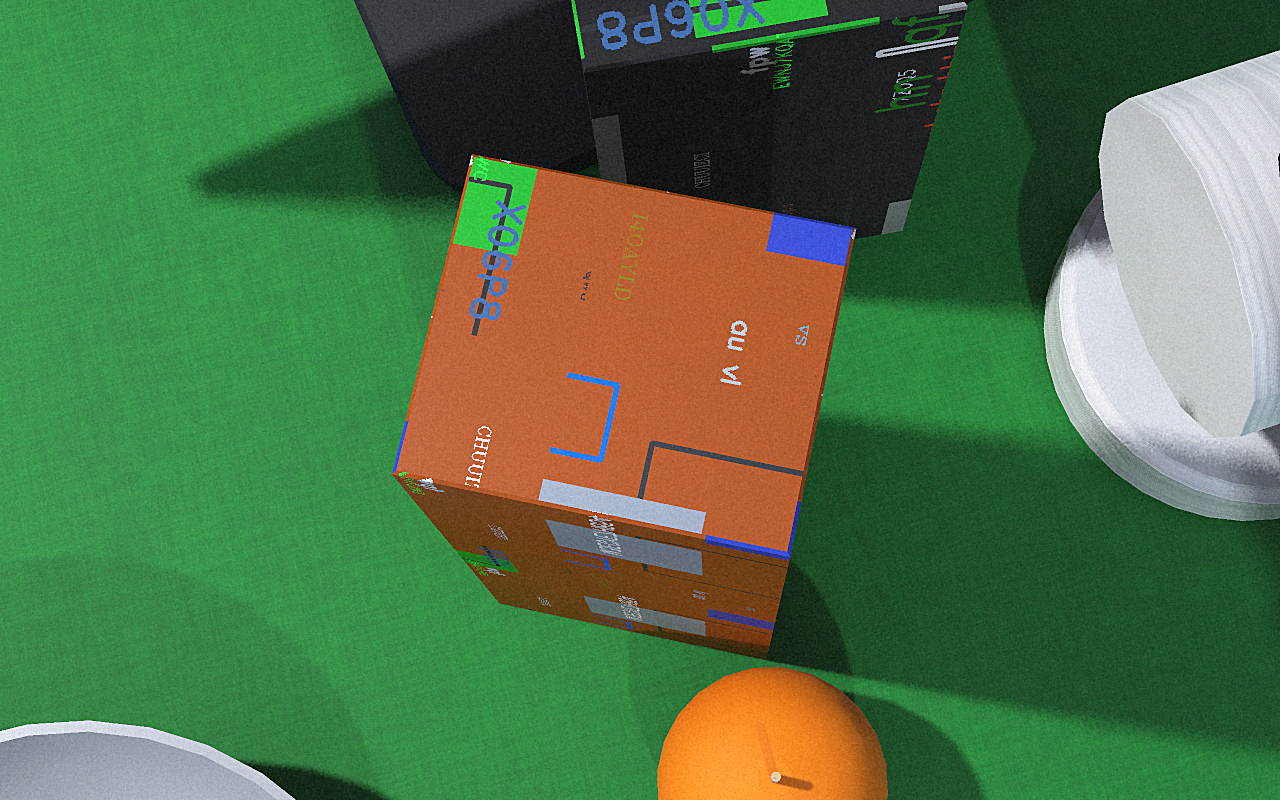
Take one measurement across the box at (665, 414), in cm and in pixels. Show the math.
True size ≈ 8.1 cm
Endpoints: (419, 364), (812, 444)
Size in pixels = √((812 - 419)² + (444 - 364)²) = 401 px
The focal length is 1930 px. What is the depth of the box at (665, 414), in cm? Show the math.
Distance from the camera = focal length · true size / size in pixels = 1930 · 8.1 / 401 = 39.0 cm
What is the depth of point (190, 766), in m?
0.530
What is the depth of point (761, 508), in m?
0.381
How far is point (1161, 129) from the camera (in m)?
0.450
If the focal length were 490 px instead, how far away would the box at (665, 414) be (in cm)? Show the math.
Distance from the camera = focal length · true size / size in pixels = 490 · 8.1 / 401 = 9.9 cm
